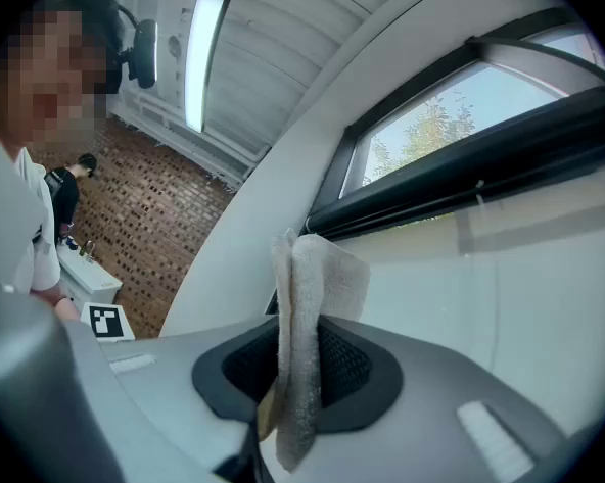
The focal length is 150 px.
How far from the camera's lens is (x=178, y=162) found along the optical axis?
1.353 m

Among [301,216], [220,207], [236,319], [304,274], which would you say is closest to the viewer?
[304,274]

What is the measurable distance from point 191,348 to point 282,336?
0.055m

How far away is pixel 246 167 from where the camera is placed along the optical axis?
1.518m

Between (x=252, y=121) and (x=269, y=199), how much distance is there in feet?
4.012

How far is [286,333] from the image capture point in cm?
9.3

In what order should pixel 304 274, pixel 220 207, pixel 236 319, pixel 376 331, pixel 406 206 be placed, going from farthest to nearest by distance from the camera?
pixel 220 207 > pixel 236 319 > pixel 406 206 > pixel 304 274 > pixel 376 331

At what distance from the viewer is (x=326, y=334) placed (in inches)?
3.40

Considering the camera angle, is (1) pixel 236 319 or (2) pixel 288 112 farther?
(2) pixel 288 112

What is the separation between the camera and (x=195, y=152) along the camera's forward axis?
135.8 cm

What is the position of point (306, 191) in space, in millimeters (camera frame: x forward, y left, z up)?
(614, -14, 205)

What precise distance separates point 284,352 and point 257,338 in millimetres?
30

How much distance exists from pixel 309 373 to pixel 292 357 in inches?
0.65

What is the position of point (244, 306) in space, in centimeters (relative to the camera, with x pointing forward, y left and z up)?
(42.7, 17.3, -19.6)

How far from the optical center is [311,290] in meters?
0.100

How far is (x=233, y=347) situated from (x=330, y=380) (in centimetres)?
6.9

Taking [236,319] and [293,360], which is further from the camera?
[236,319]

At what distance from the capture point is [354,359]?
6.4 centimetres

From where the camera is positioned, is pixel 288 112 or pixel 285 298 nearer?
pixel 285 298

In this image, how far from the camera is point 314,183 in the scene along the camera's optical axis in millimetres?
643

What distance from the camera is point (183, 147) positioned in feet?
4.238

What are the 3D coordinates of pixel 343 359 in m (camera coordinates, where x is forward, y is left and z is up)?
(0.071, -0.023, -0.065)

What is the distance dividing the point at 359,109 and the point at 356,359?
3.762ft
